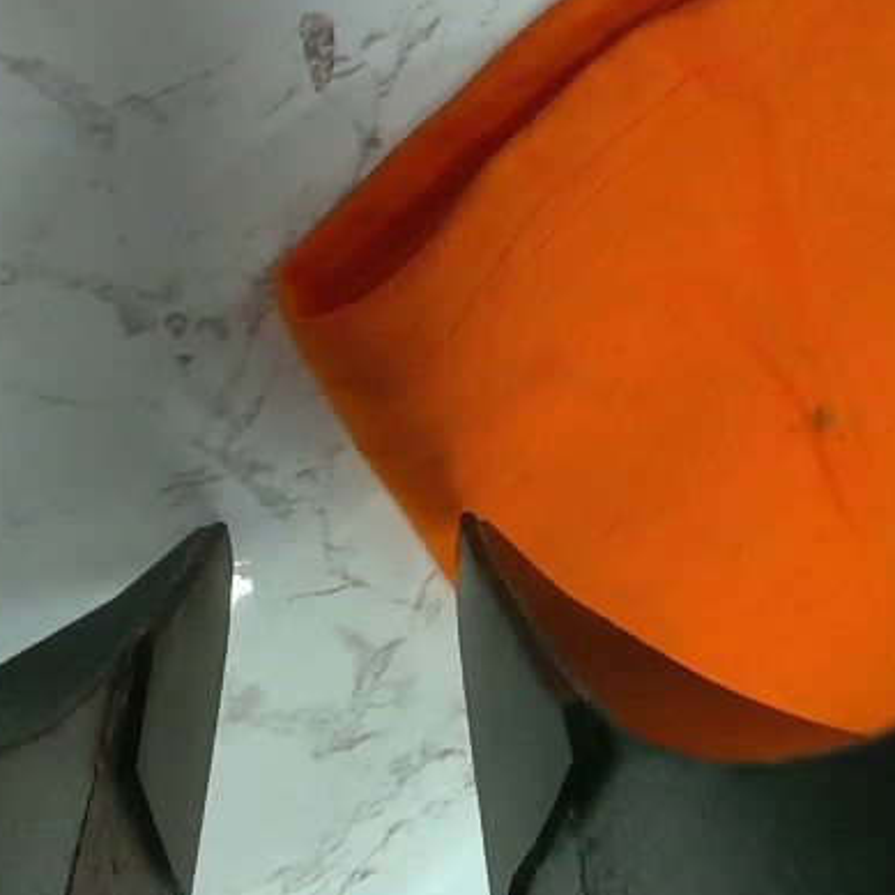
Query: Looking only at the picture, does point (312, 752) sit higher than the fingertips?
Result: No.
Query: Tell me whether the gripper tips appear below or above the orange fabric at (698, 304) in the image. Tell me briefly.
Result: In the image, the gripper tips are below the orange fabric at (698, 304).
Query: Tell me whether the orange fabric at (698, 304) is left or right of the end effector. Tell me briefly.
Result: Right, that's it.
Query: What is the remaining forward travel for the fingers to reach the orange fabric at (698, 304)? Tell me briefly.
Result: The orange fabric at (698, 304): 6 centimetres.
